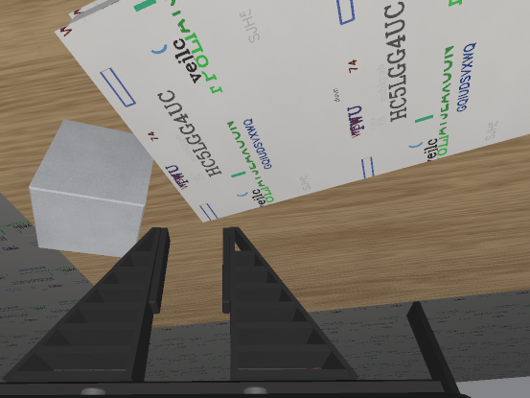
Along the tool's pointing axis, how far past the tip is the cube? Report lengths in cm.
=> 2.5cm
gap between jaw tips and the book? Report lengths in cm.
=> 8.0cm
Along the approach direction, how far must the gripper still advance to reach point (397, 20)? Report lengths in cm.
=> 5.1cm
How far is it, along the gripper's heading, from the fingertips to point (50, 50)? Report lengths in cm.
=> 6.5cm
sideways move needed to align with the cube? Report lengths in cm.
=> left 4.6cm
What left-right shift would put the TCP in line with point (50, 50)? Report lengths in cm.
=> left 6.3cm
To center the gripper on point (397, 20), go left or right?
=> right
